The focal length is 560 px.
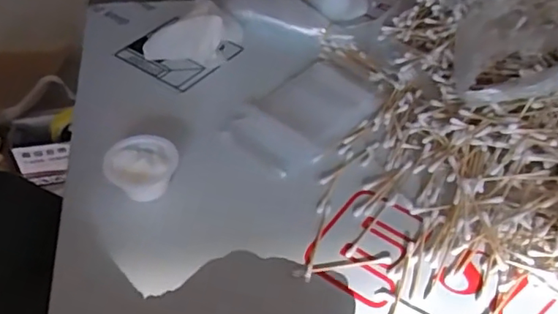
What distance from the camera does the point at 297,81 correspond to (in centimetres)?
53.2

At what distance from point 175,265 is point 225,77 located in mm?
211

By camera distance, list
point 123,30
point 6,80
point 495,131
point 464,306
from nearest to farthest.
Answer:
point 464,306 < point 495,131 < point 123,30 < point 6,80

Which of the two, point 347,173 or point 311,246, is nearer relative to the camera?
point 311,246

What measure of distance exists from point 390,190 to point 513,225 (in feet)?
0.312

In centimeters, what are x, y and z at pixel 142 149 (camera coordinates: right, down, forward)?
(-10.6, -0.6, 44.4)

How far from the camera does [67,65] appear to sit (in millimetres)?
1328

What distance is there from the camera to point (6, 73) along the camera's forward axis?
1306 mm

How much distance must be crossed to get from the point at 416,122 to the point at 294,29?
177mm

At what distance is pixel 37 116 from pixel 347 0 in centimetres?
66.3

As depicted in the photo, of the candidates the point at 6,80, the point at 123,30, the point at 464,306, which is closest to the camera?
the point at 464,306

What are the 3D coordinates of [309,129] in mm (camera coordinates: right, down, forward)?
(27, -24, 490)

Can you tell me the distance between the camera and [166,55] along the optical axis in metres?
0.548

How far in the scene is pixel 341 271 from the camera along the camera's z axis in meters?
0.398

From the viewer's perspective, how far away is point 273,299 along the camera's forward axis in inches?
15.14

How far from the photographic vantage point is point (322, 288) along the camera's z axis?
389 millimetres

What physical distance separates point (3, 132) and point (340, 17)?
674mm

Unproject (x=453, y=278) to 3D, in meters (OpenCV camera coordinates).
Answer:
(0.126, 0.087, 0.394)

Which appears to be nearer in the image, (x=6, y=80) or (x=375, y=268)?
(x=375, y=268)

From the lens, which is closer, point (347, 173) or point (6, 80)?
point (347, 173)

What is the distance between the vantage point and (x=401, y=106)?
19.71 inches

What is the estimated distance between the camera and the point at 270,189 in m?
0.448

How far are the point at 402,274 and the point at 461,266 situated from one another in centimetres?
4.5
